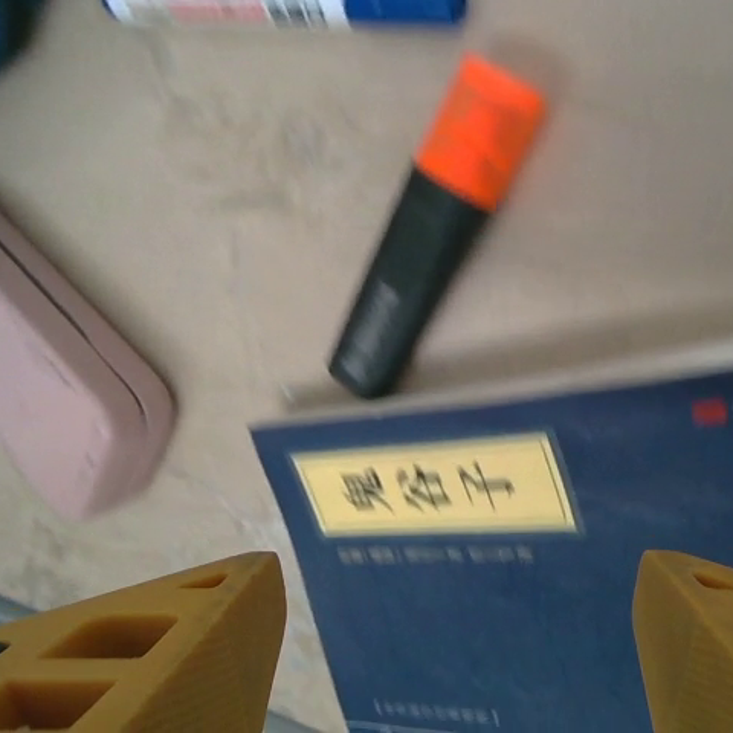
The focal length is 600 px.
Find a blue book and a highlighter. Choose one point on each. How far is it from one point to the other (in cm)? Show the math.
Blue book: pixel (613, 535), depth ≈ 16.6 cm
Highlighter: pixel (437, 222), depth ≈ 17.0 cm
Offset across the image ≈ 10.0 cm
Depth offset = 17.0 - 16.6 = 0.4 cm
Straight-line distance = sqrt(offset across the image^2 + depth offset^2) = sqrt(10.0^2 + 0.4^2) = 10.0 cm
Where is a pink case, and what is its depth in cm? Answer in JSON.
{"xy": [48, 382], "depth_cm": 23.1}
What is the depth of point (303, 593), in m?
0.235
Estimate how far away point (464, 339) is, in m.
0.188
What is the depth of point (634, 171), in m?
0.160
